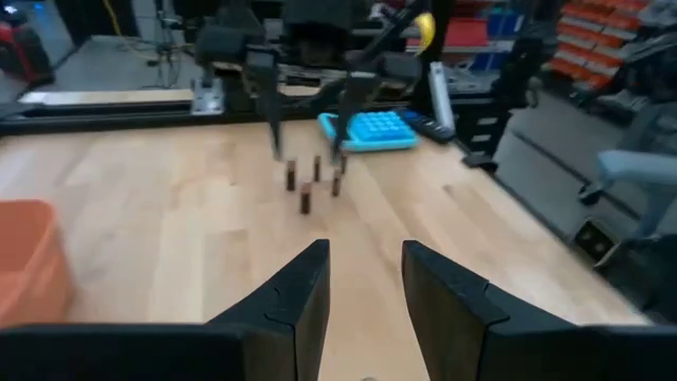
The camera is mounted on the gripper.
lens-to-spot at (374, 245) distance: 40cm
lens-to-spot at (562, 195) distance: 216cm
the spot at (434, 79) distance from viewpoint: 65cm
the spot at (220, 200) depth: 44cm
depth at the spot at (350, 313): 32cm
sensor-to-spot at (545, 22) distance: 67cm
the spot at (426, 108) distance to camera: 68cm
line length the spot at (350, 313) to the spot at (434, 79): 50cm
